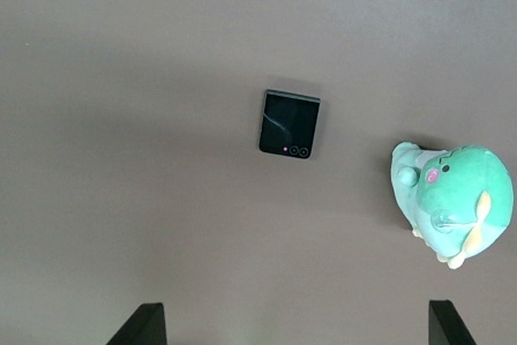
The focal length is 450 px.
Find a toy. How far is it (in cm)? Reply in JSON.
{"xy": [454, 194], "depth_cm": 45.5}
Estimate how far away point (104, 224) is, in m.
0.632
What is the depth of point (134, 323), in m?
0.134
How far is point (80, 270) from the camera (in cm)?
65.0
